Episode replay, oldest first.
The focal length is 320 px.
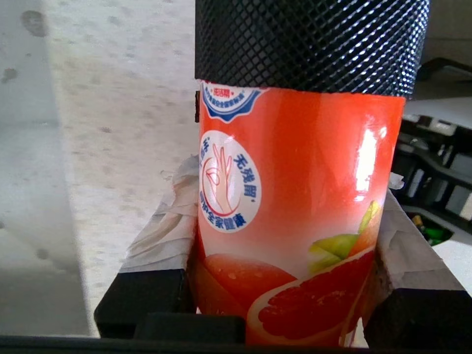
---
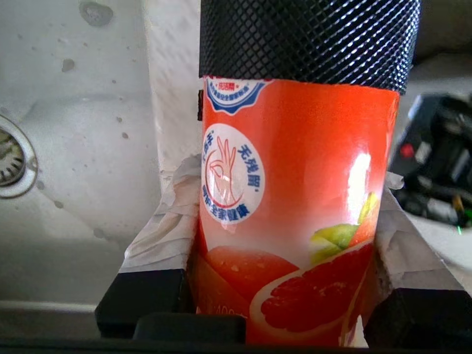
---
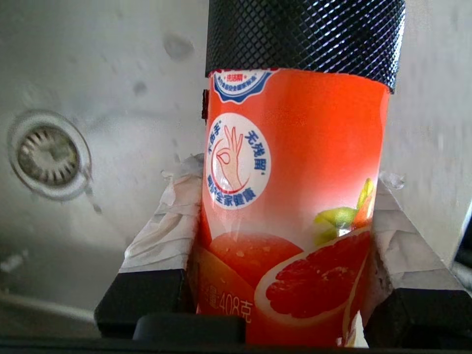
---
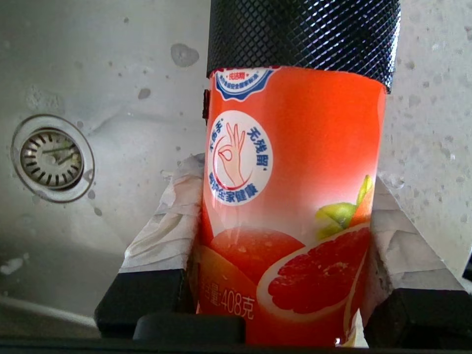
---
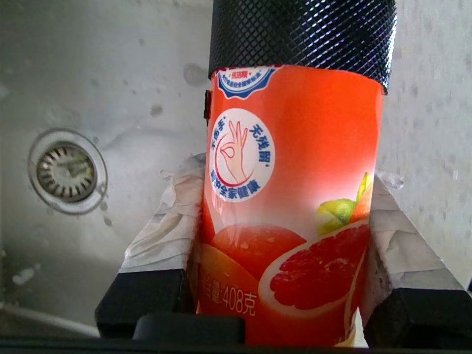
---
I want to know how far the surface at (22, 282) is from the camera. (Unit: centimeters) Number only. 48.3
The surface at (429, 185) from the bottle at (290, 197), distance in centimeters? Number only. 11.4
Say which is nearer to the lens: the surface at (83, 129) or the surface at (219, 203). surface at (219, 203)
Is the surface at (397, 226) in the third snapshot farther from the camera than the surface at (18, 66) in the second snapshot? No.
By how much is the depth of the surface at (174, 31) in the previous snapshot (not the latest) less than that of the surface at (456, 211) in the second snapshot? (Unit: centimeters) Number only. 42.3
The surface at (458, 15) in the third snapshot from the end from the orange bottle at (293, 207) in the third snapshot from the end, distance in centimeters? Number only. 12.8
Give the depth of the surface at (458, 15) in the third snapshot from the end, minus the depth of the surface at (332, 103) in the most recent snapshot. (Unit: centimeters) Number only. 5.4
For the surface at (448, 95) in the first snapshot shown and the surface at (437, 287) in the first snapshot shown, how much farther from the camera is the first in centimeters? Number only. 62.7
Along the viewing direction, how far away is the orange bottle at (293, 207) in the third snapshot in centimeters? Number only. 8.6
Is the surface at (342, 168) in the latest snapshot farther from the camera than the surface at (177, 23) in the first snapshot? No.
